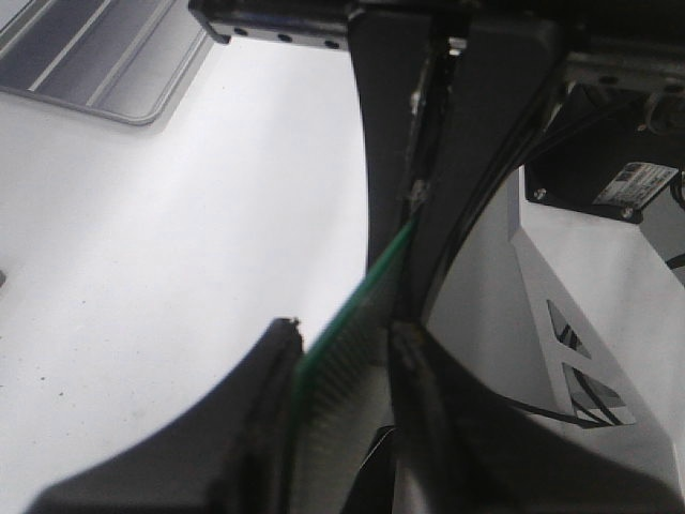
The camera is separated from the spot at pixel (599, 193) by 40cm.
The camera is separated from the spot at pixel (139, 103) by 41cm.
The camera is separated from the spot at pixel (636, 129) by 35cm.
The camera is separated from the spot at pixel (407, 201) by 13cm.
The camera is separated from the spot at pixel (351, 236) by 38cm.
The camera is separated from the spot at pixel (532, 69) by 11cm.
